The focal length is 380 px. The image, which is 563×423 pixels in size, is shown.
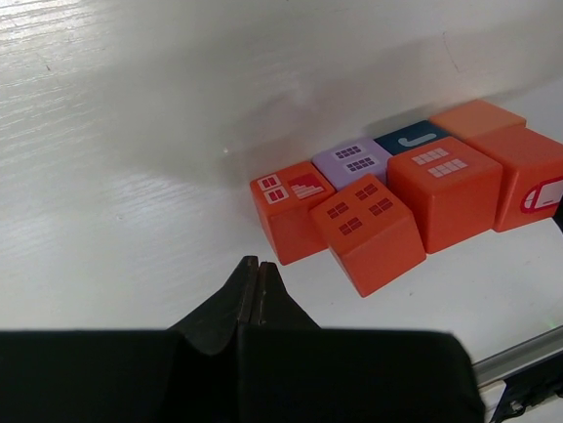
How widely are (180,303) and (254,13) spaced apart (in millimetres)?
140

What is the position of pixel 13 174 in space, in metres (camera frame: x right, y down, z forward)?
(-0.099, -0.014, 0.139)

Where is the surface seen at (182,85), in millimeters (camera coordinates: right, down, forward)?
(-37, -47, 142)

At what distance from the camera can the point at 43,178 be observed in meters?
0.14

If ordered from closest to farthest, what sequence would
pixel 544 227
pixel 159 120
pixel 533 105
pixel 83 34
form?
1. pixel 83 34
2. pixel 159 120
3. pixel 533 105
4. pixel 544 227

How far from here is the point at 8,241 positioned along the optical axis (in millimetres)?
151

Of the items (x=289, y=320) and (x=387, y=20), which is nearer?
(x=289, y=320)

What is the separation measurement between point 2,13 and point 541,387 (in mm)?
531

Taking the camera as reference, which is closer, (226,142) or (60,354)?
(60,354)

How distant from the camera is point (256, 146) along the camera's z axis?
0.541ft

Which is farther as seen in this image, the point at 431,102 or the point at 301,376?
the point at 431,102

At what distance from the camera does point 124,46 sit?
130 mm

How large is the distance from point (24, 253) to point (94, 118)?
0.07 metres

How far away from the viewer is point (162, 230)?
17.2cm

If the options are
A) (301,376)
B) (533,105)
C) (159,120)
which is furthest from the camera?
(533,105)

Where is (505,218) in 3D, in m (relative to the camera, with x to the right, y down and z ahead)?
(0.086, 0.003, 0.148)

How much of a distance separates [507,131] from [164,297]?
176mm

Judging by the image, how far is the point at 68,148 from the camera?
0.14 metres

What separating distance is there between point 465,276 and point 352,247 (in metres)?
0.18

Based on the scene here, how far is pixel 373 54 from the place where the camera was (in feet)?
0.53

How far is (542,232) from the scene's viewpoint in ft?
0.89

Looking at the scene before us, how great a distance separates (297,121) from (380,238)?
0.210ft

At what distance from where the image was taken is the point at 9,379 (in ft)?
0.10
